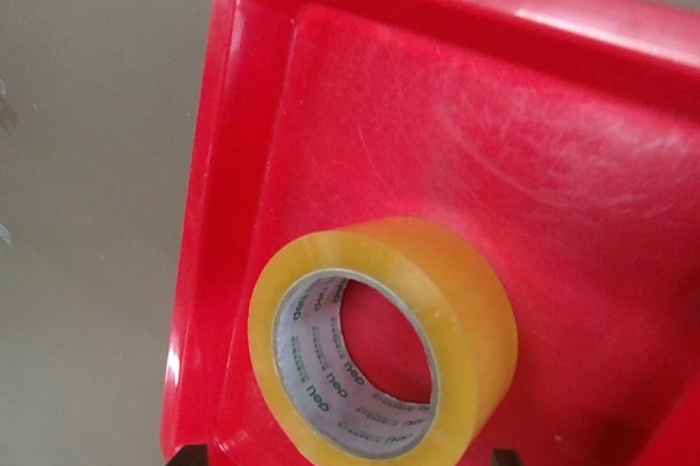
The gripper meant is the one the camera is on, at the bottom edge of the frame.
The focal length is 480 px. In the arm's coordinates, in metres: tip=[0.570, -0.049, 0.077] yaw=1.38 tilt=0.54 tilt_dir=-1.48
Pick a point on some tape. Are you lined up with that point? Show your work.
Tape: at (378, 443)
Spot straight below the gripper: (441, 373)
Offset right in the picture ≈ -0.012 m
Offset up in the picture ≈ -0.020 m
Picture right, in the arm's axes = (cos(yaw), sin(yaw)) = (cos(1.38), sin(1.38)) = (0.190, 0.982)
Picture up, in the arm's axes = (-sin(yaw), cos(yaw)) = (-0.982, 0.190)
Move = offset right · picture right + offset up · picture up = -0.012 · (0.190, 0.982) + (-0.020) · (-0.982, 0.190) = (0.017, -0.016) m
New position = tip + move = (0.570, -0.049) + (0.017, -0.016) = (0.587, -0.065) m
Length of the move = √(0.017² + (-0.016)²) = 0.023 m
Lined up (within 0.02 m)? 0.023 ≥ 0.02, so no
